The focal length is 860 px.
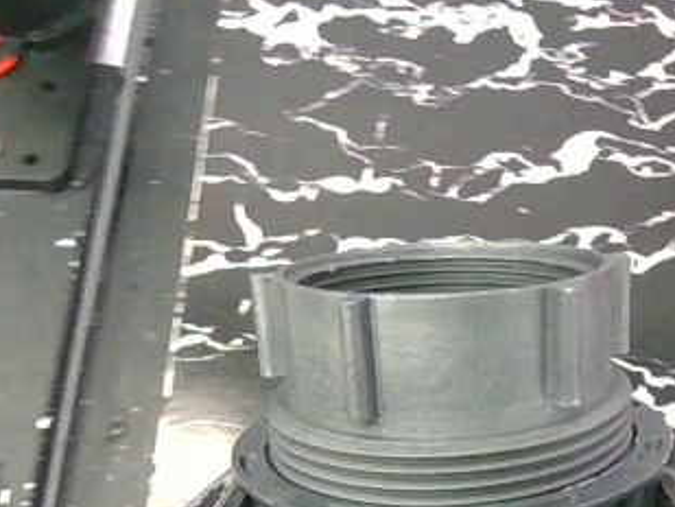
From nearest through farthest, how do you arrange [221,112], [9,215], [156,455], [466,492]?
[466,492], [156,455], [9,215], [221,112]

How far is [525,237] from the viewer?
0.383m

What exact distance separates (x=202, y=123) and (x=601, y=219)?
0.190 m

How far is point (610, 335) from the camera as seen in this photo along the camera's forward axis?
0.117 m

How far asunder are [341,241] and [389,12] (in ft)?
0.449

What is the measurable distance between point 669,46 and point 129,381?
0.312 m

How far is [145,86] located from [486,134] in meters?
0.162

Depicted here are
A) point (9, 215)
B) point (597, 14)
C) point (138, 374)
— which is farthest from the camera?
point (597, 14)

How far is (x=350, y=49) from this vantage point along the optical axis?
440mm

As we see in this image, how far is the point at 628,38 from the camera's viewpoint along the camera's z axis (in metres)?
0.444

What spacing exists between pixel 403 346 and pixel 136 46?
1.213ft

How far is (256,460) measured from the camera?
0.126 m

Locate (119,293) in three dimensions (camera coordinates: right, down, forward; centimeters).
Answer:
(-9.1, 1.8, 38.2)

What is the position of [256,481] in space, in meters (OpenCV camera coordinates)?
(-0.011, 0.032, 0.120)

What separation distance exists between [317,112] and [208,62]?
6.1cm

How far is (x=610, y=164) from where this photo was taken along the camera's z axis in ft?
1.325

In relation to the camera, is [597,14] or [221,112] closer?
[221,112]

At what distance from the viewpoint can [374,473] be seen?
0.354 ft

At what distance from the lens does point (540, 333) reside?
4.21 inches

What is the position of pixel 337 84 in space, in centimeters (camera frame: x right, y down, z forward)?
(0.2, -8.0, 43.0)

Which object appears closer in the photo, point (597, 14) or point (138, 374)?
point (138, 374)

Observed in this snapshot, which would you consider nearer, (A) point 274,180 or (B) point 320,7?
(A) point 274,180

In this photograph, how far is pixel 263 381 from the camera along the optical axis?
35.3 centimetres
